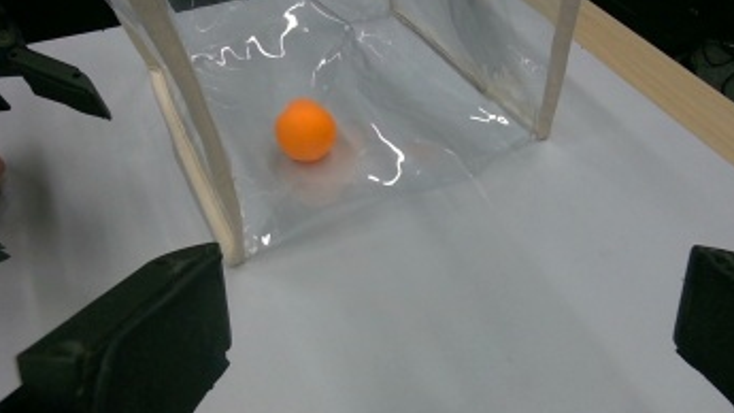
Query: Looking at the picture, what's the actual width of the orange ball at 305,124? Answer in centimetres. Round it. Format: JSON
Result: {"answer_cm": 4}
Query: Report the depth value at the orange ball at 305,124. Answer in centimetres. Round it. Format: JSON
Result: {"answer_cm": 30}
